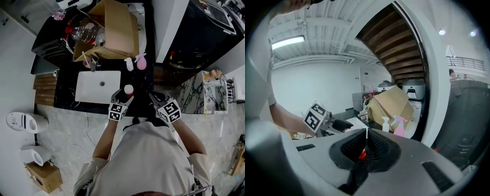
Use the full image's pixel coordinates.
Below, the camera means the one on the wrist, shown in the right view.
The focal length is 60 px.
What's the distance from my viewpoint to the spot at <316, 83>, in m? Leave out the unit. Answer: 1.775
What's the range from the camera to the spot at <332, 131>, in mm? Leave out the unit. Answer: 167
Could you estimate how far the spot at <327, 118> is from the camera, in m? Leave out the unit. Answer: 0.195
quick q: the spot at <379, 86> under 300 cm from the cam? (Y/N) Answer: Y
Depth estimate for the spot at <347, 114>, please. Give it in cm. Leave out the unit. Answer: 90.6
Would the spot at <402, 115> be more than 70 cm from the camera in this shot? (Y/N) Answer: N
